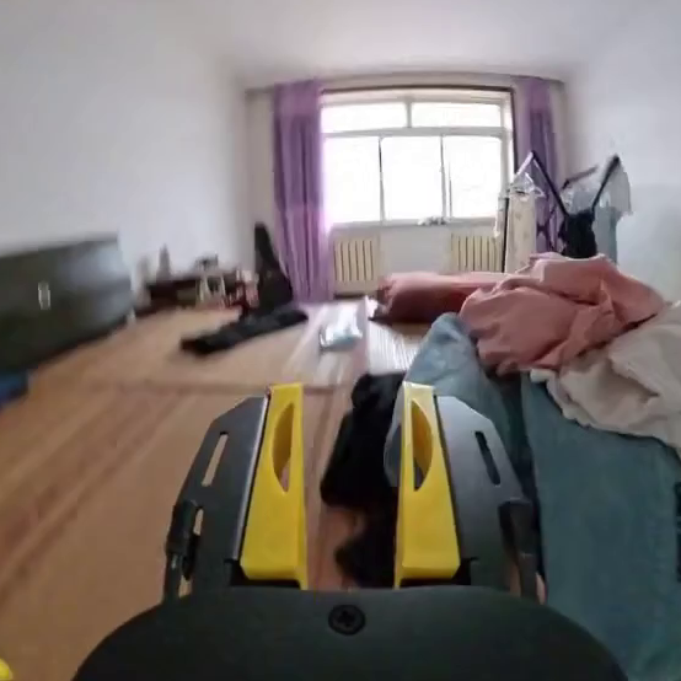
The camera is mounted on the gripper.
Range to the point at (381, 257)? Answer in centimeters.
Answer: 589.7
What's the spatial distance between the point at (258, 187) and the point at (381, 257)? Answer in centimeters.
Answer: 248.1
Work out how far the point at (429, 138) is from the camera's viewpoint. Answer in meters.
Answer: 5.367
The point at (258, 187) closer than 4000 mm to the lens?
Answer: no
